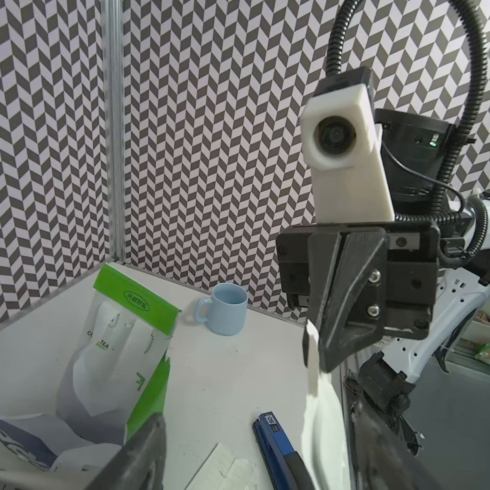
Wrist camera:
So is the green bag near (129,339) left of the fingers, or right of them? -> Easy: left.
How far ahead of the fingertips is the green bag near (129,339), measured along the gripper's pointing direction? Measure in inches. -> Around 7.5 inches forward.
